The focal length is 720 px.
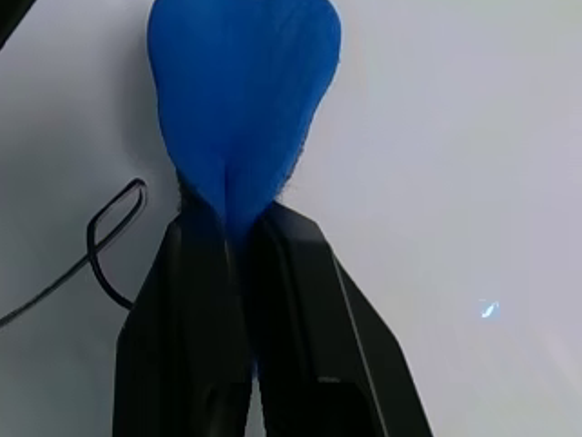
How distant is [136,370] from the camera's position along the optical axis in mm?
87

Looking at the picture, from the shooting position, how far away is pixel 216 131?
125 mm

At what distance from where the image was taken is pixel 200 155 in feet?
0.41

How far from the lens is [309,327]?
9.2 cm

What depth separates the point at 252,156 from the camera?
12.4 centimetres

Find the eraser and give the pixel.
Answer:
(243,98)

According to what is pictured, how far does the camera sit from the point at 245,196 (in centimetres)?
12.3

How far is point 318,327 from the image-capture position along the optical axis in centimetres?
9.3
